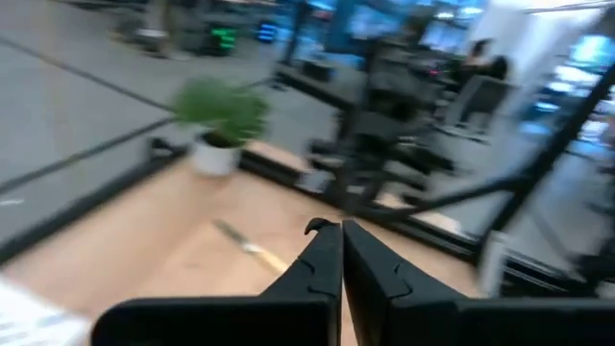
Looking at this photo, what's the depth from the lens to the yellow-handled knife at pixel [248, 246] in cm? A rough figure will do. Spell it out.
Fifty-six centimetres.
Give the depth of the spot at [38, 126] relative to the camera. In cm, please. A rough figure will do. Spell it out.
Two hundred ten centimetres.
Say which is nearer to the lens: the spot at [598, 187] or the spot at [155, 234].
The spot at [155, 234].
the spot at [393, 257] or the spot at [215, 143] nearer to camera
The spot at [393, 257].
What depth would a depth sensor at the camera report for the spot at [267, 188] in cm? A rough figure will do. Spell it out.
Seventy-four centimetres.
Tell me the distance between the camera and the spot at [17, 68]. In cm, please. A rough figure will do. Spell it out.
Two hundred sixty-nine centimetres.
